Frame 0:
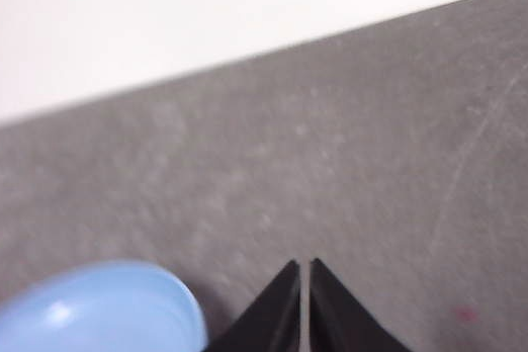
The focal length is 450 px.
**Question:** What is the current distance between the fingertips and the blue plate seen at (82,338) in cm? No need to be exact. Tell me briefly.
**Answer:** About 25 cm straight-line.

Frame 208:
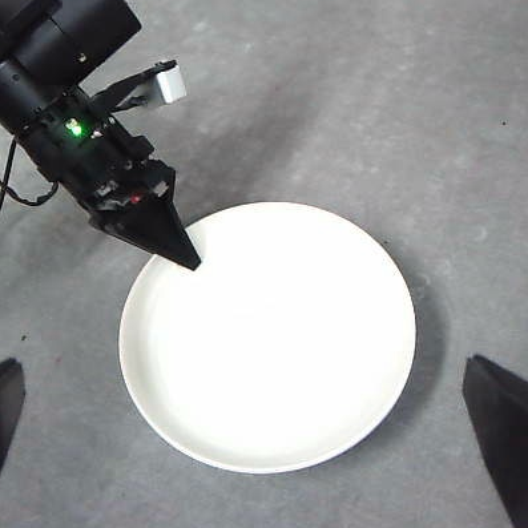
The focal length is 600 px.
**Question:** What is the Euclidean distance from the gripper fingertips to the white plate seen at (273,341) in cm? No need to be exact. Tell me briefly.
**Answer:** My estimate: 32 cm.

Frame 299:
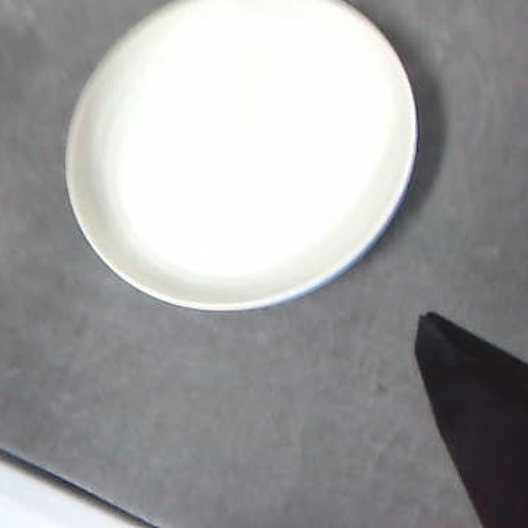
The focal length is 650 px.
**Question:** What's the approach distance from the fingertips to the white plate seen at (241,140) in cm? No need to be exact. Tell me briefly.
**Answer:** About 28 cm.

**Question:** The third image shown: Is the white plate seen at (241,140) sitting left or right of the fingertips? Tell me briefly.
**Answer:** Confirmed: right.

